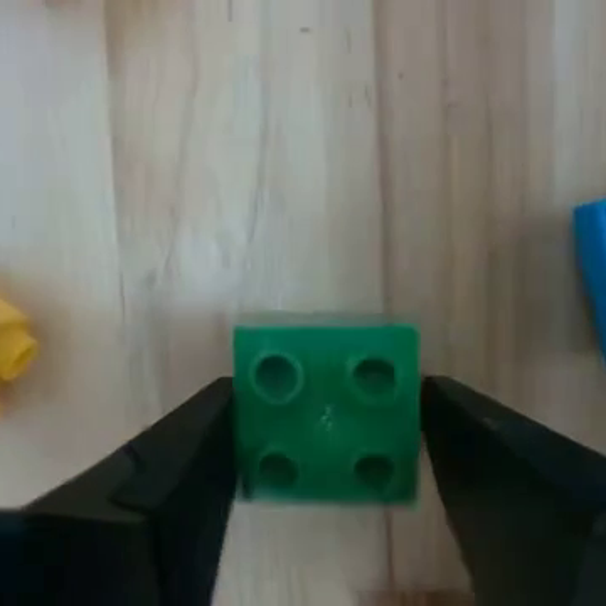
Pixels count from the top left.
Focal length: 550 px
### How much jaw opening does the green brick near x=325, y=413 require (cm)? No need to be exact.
About 3 centimeters across.

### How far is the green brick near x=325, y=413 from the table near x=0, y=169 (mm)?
Just about 85 millimeters.

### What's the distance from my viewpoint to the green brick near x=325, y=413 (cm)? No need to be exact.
About 9 centimeters.

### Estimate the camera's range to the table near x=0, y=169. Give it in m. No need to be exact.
0.11 meters, roughly.

